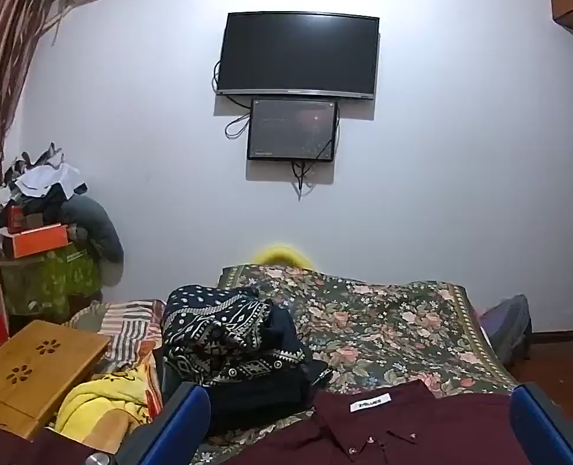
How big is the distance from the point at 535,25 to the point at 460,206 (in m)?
1.25

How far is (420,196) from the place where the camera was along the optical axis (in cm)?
169.0

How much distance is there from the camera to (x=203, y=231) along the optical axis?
1.79 metres

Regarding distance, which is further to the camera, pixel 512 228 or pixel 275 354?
pixel 512 228

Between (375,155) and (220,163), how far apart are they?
749 mm

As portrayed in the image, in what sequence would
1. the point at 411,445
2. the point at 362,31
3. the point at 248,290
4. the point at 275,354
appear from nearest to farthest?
the point at 411,445, the point at 275,354, the point at 248,290, the point at 362,31

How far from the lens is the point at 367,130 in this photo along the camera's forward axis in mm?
1659

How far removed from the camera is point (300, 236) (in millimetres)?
1762

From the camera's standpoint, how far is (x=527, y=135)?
1.59 m

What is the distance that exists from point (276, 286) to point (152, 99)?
4.291 feet

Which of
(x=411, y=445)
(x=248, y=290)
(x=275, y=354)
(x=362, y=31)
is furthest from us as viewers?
(x=362, y=31)

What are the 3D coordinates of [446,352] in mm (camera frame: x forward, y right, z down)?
(770, 382, 287)

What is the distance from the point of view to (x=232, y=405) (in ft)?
1.71

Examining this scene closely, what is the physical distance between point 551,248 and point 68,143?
112.07 inches

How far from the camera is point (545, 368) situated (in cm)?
145.4

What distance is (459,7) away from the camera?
150.5 centimetres

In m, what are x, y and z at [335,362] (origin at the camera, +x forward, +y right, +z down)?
(0.624, 0.086, 0.238)

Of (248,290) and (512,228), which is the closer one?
(248,290)

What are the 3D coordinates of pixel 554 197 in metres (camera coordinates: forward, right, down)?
(1.625, 1.489, -0.257)

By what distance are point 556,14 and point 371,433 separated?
7.781 feet

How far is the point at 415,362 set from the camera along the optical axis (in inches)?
24.32

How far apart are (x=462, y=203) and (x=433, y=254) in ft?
1.01

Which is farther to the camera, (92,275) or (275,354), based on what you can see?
(92,275)
